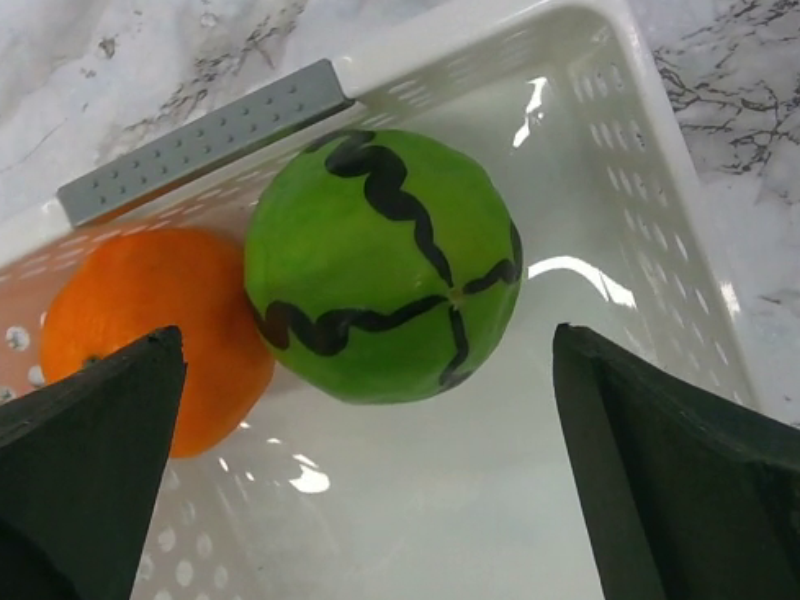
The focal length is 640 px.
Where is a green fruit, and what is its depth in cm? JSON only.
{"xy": [385, 246], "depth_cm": 15.3}
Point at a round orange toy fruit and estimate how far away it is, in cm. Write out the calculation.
Location: (149, 280)
Edges: (76, 273), (265, 386)
Size in pixels = √((265 − 76)² + (386 − 273)²) = 220 px
Real size ≈ 6.6 cm
Depth = focal length × real size ÷ size in pixels = 640 × 6.6 ÷ 220 = 19.2 cm
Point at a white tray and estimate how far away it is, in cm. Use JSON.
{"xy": [337, 525], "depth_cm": 26.3}
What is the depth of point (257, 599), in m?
0.268
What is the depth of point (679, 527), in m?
0.085
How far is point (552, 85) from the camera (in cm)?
21.7
